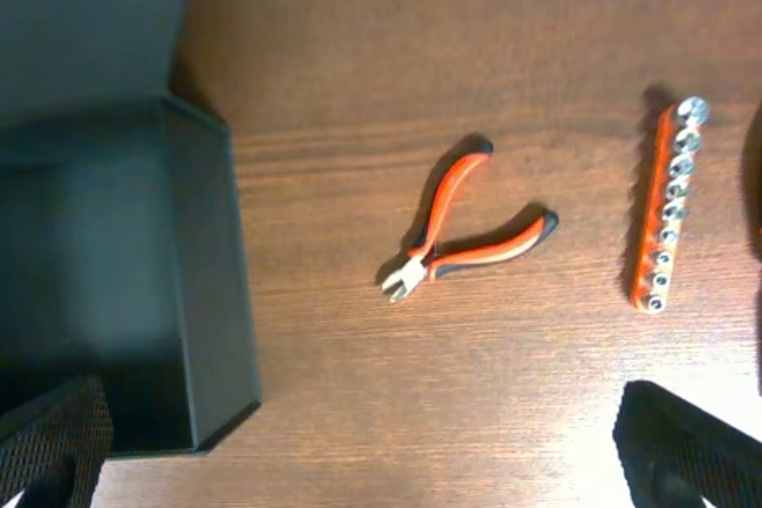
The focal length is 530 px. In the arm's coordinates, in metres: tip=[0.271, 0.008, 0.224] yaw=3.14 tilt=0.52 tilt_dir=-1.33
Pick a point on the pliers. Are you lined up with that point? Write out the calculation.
Pliers: pixel (429, 266)
Spot straight below the gripper: (416, 299)
Offset right in the image ≈ 0.008 m
Offset up in the image ≈ 0.021 m
Image right, in the arm's axes = (cos(yaw), sin(yaw)) = (cos(3.14), sin(3.14)) = (-1.000, 0.002)
Image up, in the arm's axes = (-sin(yaw), cos(yaw)) = (-0.002, -1.000)
Move = offset right · image right + offset up · image up = 0.008 · (-1.000, 0.002) + 0.021 · (-0.002, -1.000) = (-0.008, -0.021) m
New position = tip + move = (0.271, 0.008) + (-0.008, -0.021) = (0.263, -0.013) m
Length of the move = √((-0.008)² + (-0.021)²) = 0.022 m
Lined up (within 0.02 m)? 0.022 ≥ 0.02, so no
